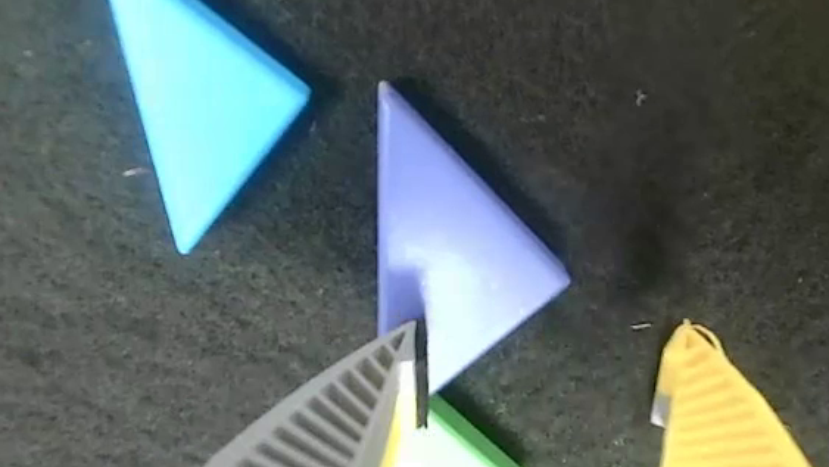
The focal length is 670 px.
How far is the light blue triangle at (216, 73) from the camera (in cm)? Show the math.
True span ≈ 2.0 cm
Opposite edges: (135, 96), (272, 58)
Span in the image = √((272 - 135)² + (96 - 58)²) = 142 px
Depth = focal length × true span / span in the image = 670 × 2.0 / 142 = 9.4 cm
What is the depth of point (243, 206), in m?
0.114
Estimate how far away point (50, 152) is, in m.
0.108
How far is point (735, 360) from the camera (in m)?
0.132
